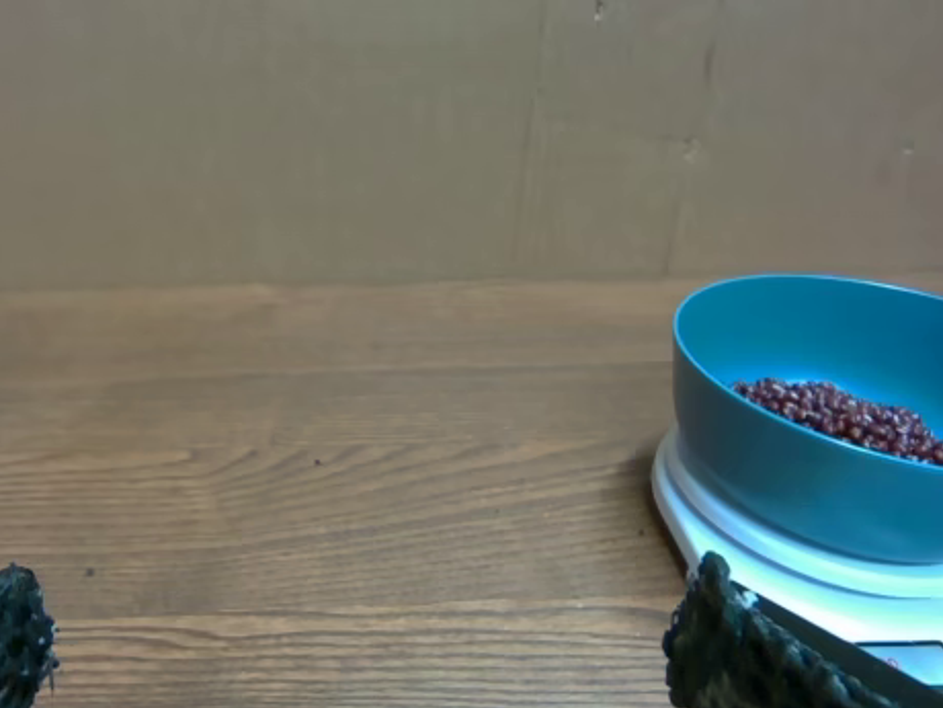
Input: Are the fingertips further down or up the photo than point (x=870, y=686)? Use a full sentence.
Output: The fingertips are further up in the photo.
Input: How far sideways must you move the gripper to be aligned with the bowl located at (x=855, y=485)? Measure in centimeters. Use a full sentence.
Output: Relative to the jaws, the side-to-side position of the bowl located at (x=855, y=485) is 17.4 centimeters to the right.
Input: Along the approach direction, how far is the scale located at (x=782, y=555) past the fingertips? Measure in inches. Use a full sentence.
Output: The approach depth from the fingertips to the scale located at (x=782, y=555) is about 5.8 inches.
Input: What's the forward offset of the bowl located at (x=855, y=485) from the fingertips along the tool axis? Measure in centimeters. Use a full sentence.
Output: Looking down the gripper's axis, the fingertips are behind the bowl located at (x=855, y=485) by 12.6 centimeters.
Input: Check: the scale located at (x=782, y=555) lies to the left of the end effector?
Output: no
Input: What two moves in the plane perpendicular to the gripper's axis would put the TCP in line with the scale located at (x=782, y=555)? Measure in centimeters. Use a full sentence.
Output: To center the scale located at (x=782, y=555) on the tool axis, the gripper moves 17.2 centimeters to the right and 12.0 centimeters down.
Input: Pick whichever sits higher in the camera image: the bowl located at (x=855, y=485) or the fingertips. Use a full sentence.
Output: In the camera image, the bowl located at (x=855, y=485) appears higher than the fingertips.
